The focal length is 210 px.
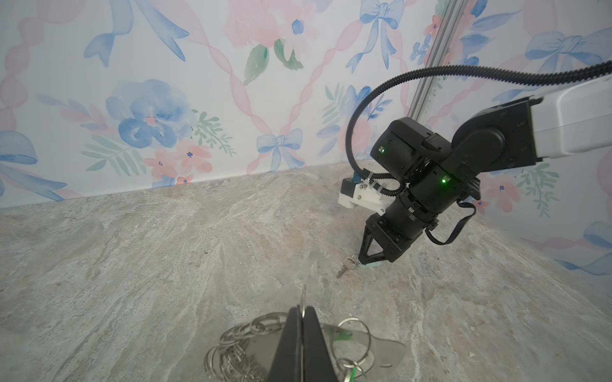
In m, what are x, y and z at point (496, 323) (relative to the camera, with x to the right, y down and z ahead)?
(0.304, 0.189, 0.333)

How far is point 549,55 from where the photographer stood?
470 millimetres

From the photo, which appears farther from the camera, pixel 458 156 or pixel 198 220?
pixel 198 220

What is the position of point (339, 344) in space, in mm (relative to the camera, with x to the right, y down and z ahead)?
(50, 189, 286)

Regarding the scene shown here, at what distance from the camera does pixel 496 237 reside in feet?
1.631

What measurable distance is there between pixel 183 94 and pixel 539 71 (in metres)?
0.801

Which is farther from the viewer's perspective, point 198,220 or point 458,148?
point 198,220

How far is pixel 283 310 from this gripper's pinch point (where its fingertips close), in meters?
0.246

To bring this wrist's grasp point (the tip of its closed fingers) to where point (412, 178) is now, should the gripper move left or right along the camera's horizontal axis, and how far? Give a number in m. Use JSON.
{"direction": "right", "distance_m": 0.154}

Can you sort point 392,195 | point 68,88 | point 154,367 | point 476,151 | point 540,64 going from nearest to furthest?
point 476,151
point 154,367
point 392,195
point 68,88
point 540,64

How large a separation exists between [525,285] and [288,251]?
0.445m

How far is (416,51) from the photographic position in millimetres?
647

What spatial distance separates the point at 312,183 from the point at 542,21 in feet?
2.009

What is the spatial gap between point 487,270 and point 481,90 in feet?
1.516

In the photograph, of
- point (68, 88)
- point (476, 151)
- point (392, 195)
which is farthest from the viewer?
point (68, 88)

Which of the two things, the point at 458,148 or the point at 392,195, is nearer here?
the point at 458,148

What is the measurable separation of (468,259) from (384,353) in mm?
281

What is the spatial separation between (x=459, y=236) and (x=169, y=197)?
65.9 cm

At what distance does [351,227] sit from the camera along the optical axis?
46.9cm

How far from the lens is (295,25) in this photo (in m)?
0.487

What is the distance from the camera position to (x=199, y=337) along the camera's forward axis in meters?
0.276

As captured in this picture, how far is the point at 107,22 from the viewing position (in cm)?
36.9

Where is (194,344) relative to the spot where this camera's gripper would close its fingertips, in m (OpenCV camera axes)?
(-0.135, 0.127, 0.174)

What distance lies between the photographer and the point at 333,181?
61.5 centimetres

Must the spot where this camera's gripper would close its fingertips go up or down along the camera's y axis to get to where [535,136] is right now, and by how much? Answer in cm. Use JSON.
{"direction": "up", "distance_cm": 10.0}

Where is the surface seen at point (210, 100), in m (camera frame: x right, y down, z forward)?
(-0.213, -0.205, 0.497)

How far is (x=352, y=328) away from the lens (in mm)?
304
